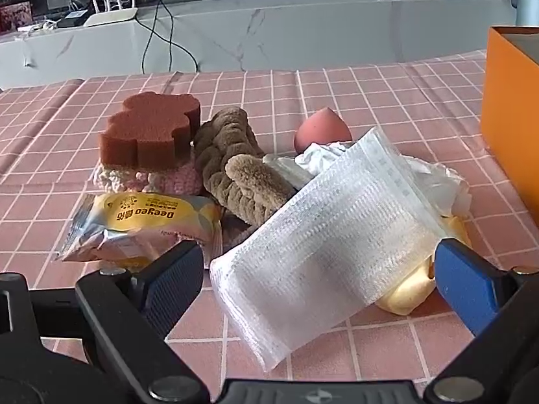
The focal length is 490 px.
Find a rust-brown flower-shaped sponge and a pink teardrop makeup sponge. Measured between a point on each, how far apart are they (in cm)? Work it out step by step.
Rust-brown flower-shaped sponge: at (154, 127), depth: about 39.5 cm
Pink teardrop makeup sponge: at (323, 130), depth: about 43.1 cm
Offset across the image: about 14.3 cm
Depth offset = 43.1 - 39.5 = 3.6 cm
Distance = sqrt(offset across the image^2 + depth offset^2) = sqrt(14.3^2 + 3.6^2) = 14.7 cm
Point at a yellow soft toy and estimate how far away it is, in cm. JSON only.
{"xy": [407, 287], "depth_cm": 26.5}
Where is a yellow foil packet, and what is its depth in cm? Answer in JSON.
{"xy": [141, 219], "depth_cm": 33.3}
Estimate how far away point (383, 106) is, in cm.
57.0
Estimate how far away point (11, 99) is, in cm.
68.2
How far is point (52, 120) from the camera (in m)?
0.593
